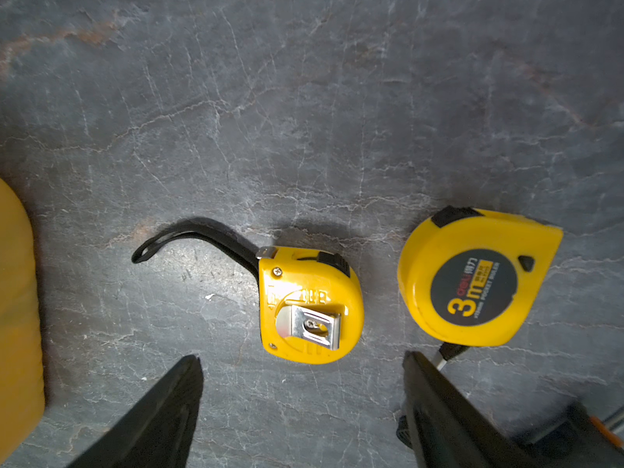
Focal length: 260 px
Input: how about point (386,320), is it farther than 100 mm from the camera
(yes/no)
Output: Yes
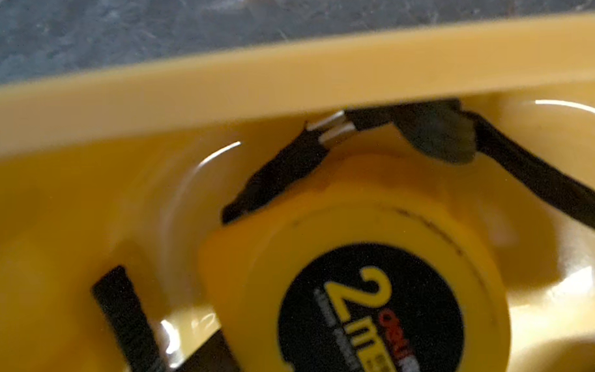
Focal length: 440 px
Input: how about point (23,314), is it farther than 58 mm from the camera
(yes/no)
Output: Yes
